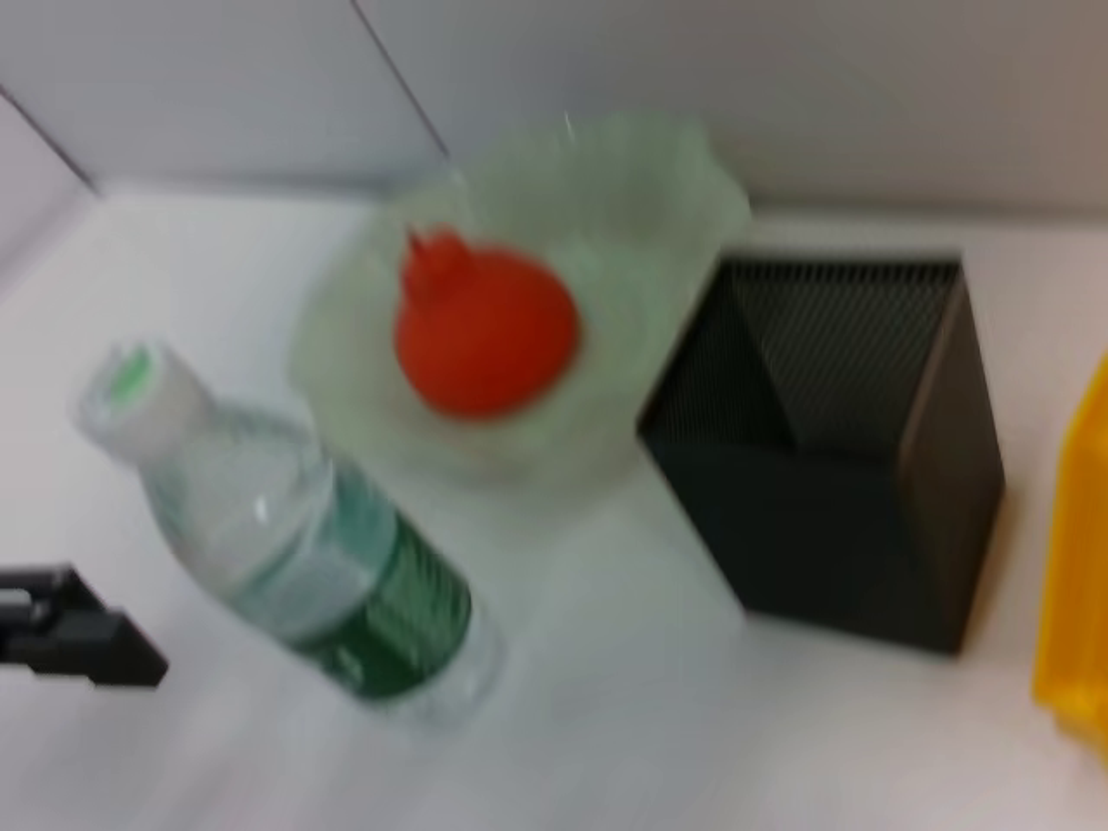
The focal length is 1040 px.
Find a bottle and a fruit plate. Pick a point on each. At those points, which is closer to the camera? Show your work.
Bottle: at (279, 527), depth ≈ 30.7 cm
Fruit plate: at (625, 203), depth ≈ 50.2 cm
Compare the depths: 30.7 < 50.2
Closer to the camera: bottle
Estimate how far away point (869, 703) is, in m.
0.322
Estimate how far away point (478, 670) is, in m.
0.374
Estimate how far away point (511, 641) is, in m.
0.393
